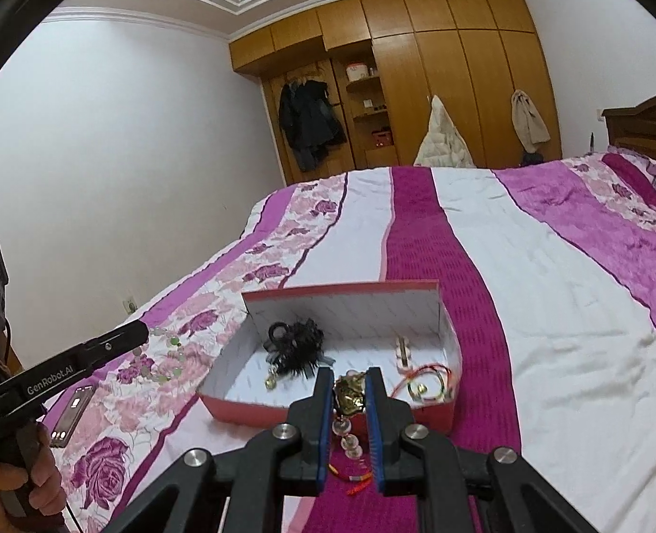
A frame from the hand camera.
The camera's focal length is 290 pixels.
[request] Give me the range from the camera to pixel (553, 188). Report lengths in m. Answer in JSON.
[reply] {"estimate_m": 0.86}
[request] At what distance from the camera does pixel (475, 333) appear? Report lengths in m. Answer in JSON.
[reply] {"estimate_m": 0.34}
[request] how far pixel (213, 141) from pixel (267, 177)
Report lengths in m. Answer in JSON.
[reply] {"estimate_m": 0.88}
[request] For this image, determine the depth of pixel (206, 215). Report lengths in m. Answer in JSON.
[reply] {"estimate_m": 2.19}
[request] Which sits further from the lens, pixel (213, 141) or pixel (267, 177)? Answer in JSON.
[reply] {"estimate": "pixel (267, 177)"}
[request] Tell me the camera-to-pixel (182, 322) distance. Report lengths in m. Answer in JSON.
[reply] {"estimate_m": 0.55}
